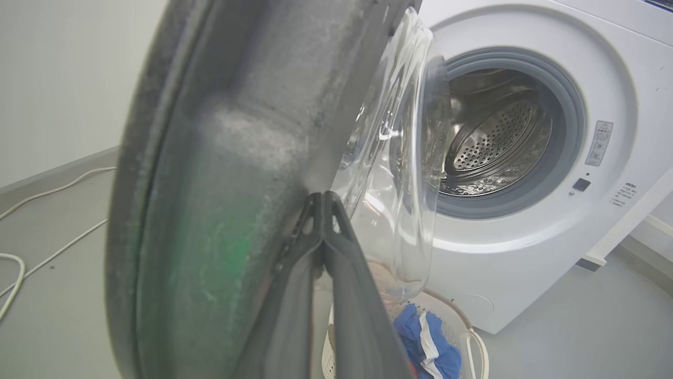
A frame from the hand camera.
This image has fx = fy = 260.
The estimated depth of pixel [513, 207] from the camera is 0.534m.
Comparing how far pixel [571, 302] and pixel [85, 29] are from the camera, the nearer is pixel [85, 29].
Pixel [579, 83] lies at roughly 0.409m from the camera.
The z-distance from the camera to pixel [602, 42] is 0.368m.
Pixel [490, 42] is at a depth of 0.421m.
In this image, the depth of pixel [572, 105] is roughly 0.423m.
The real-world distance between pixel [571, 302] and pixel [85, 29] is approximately 1.747m.
